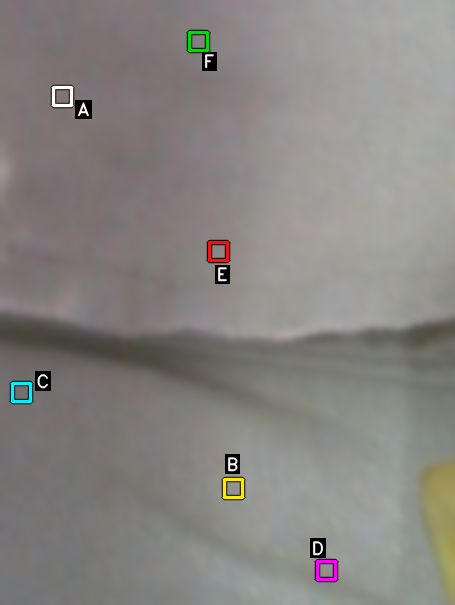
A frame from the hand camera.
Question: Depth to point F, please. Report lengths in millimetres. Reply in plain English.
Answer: I'd estimate 177 millimeters.

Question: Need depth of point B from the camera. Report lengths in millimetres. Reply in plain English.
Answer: Looks like 165 millimeters.

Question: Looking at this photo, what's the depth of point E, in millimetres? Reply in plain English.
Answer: 171 millimeters.

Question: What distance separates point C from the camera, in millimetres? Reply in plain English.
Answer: Roughly 160 millimeters.

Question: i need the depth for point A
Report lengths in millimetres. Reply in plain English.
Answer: Close to 169 millimeters.

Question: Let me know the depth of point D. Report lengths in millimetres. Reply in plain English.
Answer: It's 167 millimeters away.

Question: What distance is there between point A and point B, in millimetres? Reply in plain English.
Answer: Around 99 millimeters.

